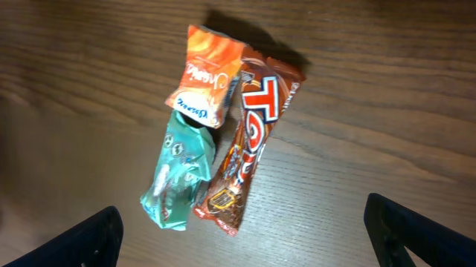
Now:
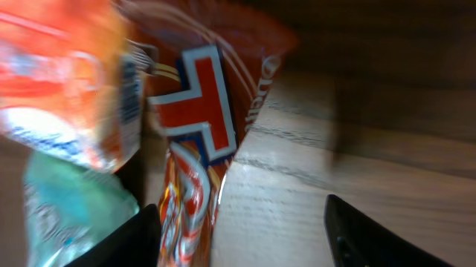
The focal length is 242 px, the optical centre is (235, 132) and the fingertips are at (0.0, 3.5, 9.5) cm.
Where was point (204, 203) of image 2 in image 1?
[260, 142]
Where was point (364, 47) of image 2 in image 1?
[337, 85]
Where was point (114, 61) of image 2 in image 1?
[231, 78]
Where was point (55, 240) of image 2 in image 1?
[181, 158]
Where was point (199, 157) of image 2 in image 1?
[262, 119]
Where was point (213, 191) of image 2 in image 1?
[265, 136]
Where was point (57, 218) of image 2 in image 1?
[183, 148]
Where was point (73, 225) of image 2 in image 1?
[190, 153]
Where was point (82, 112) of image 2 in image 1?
[215, 96]
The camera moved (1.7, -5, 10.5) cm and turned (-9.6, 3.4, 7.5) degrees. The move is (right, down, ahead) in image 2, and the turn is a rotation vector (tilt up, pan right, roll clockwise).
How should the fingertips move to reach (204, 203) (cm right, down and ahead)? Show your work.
In image 1: (260, 142)
Lens distortion: small
Corrected for the turn = (260, 142) rotated by (9.6, -3.4, -7.5) degrees = (244, 99)
Disparity in y = 99 - 203 = -104 px
Pixels from centre = 99 - 132 = -33 px
Depth = (focal length × move down - pixels from centre × move ahead) / disparity = (242 × (-5) - (-33) × 10.5) / (-104) = (-1210 - (-346.5)) / (-104) = -863.5 / (-104) = 8.3 cm
Right of the camera = (x - centre x) × depth / focal length = (204 - 235) × 8.3 / 242 = -1.1 cm
Down from the camera = (y - centre y) × depth / focal length = (203 - 132) × 8.3 / 242 = 2.4 cm
Offset = (right, down, depth) - fingertips = (-1.1, 2.4, 8.3) - (0.0, 3.5, 9.5) = (-1.1, -1.1, -1.2) cm
Between the fingers? maybe
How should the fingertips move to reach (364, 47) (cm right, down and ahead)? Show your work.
In image 1: (337, 85)
Lens distortion: small
Corrected for the turn = (337, 85) rotated by (9.6, -3.4, -7.5) degrees = (315, 30)
Disparity in x = 315 - 364 = -49 px
Pixels from centre = 315 - 235 = 80 px
Depth = (focal length × move right - pixels from centre × move ahead) / disparity = (242 × 1.7 - 80 × 10.5) / (-49) = (411.4 - 840) / (-49) = -428.6 / (-49) = 8.7 cm
Right of the camera = (x - centre x) × depth / focal length = (364 - 235) × 8.7 / 242 = 4.6 cm
Down from the camera = (y - centre y) × depth / focal length = (47 - 132) × 8.7 / 242 = -3.1 cm
Offset = (right, down, depth) - fingertips = (4.6, -3.1, 8.7) - (0.0, 3.5, 9.5) = (4.6, -6.6, -0.8) cm
Between the fingers? no
